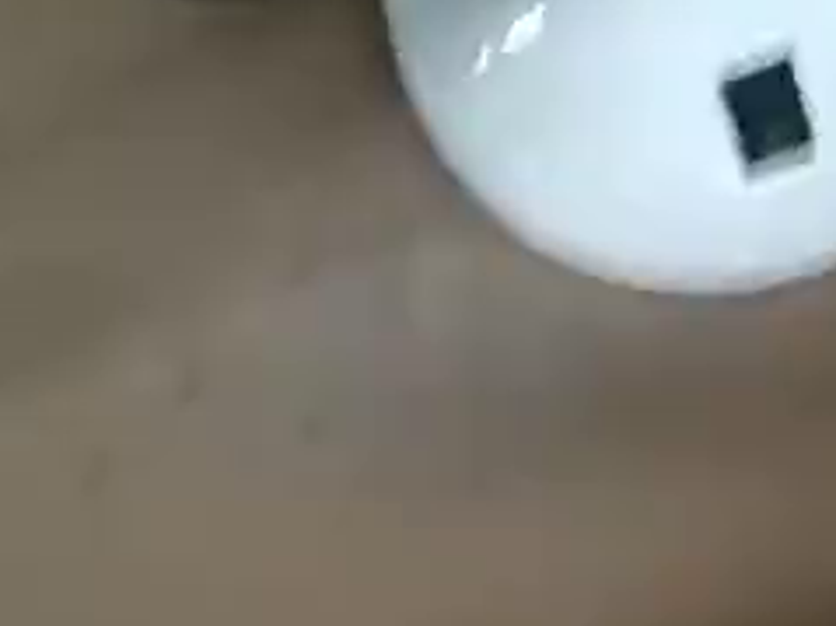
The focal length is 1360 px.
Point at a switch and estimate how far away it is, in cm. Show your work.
Location: (771, 106)
Endpoints: (754, 68), (781, 162)
Apparent size = √((781 − 754)² + (162 − 68)²) = 98 px
Physical size ≈ 1.9 cm
Distance = focal length × physical size / apparent size = 1360 × 1.9 / 98 = 26.4 cm
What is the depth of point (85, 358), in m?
0.32
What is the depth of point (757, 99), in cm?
26.6
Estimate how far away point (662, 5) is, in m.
0.27
